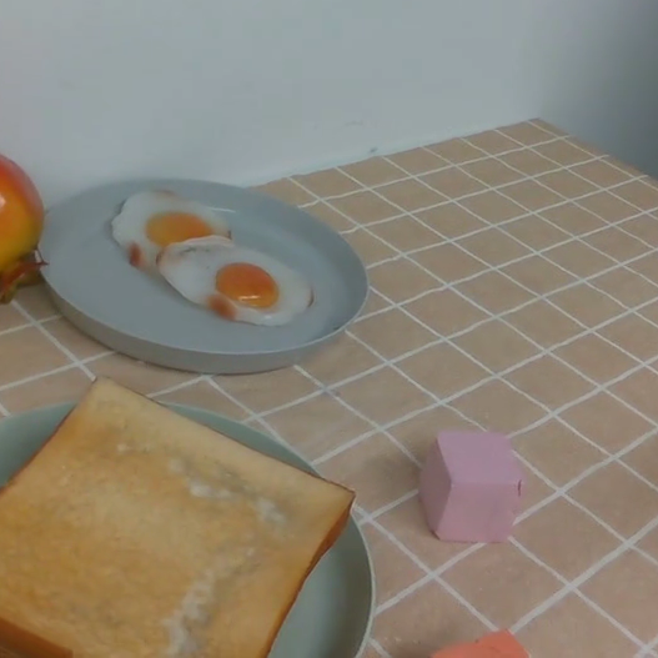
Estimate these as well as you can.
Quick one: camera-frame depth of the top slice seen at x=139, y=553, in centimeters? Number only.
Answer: 41.7
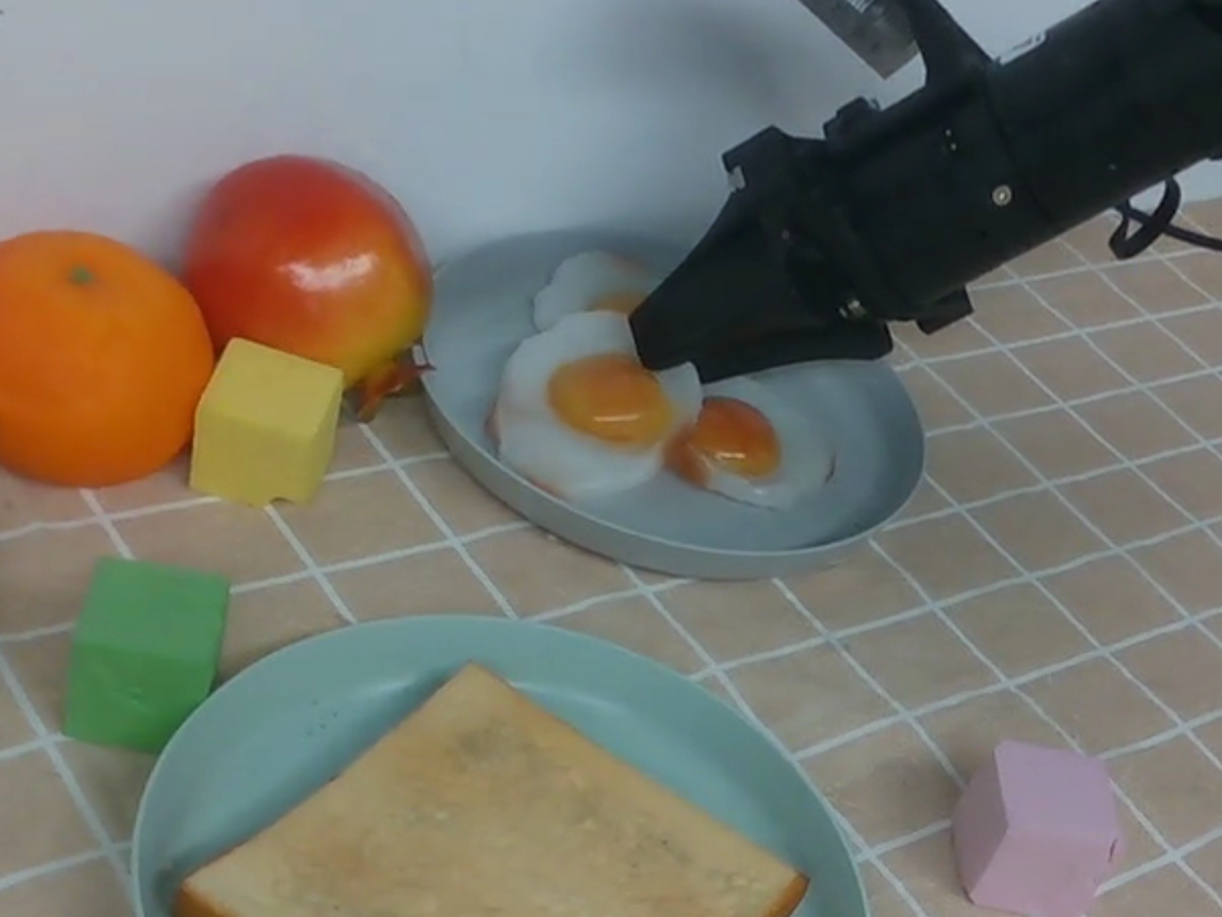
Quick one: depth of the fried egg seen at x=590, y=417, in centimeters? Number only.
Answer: 61.7
